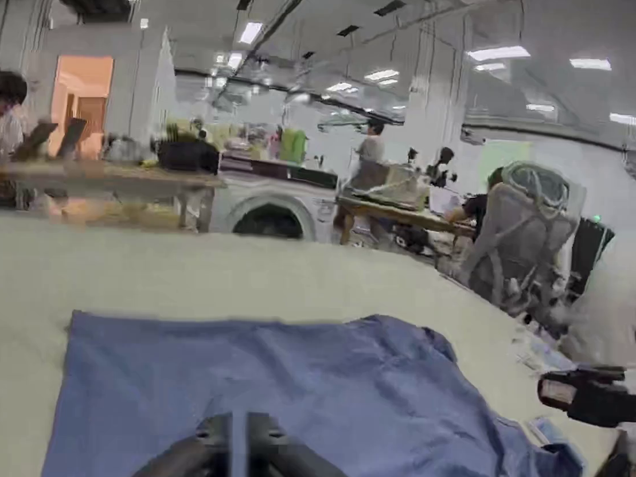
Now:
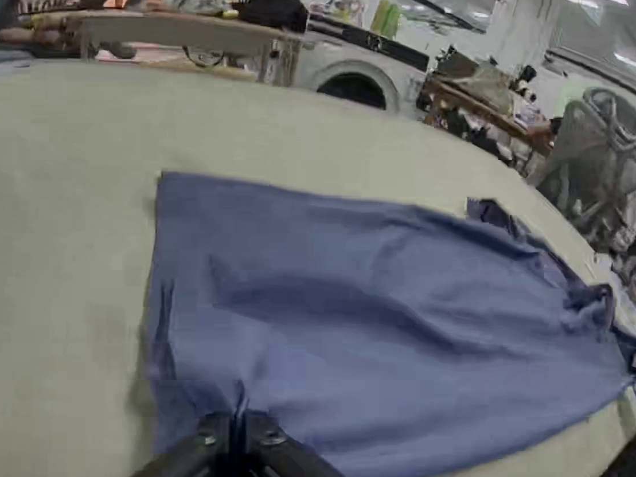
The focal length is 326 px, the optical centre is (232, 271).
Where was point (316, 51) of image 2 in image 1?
[230, 189]
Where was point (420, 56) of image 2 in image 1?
[329, 176]
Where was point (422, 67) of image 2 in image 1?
[332, 187]
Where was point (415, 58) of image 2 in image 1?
[325, 179]
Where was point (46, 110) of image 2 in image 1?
out of view
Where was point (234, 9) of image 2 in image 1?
[156, 155]
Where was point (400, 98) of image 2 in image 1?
[314, 221]
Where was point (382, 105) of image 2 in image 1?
[296, 231]
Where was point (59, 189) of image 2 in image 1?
out of view
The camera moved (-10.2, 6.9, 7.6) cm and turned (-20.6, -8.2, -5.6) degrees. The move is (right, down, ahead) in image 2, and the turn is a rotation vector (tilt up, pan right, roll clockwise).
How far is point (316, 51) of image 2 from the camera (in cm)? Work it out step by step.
Match in image 1: (230, 189)
Lens distortion: too large to triangulate
Depth ~ 109.9 cm
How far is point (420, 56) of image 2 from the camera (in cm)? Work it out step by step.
Match in image 1: (329, 176)
Lens distortion: too large to triangulate
Depth ~ 106.8 cm
